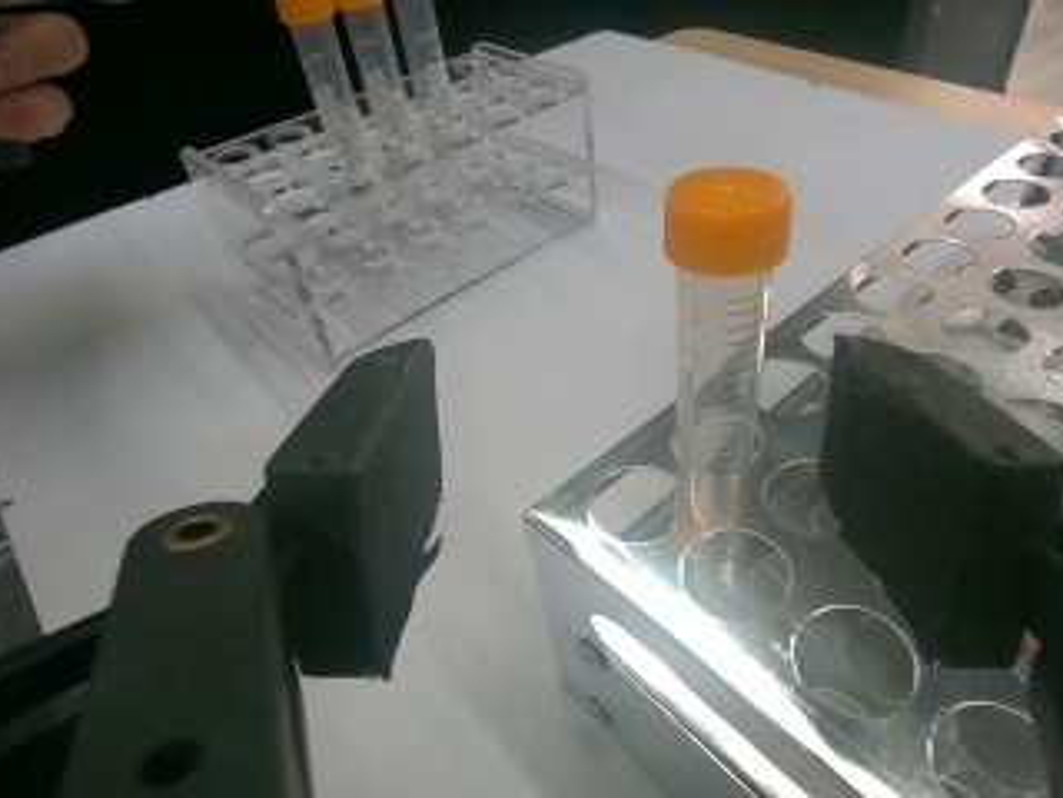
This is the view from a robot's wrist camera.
From the lens, the matt orange plastic cap at <729, 201> is about 117 mm away.
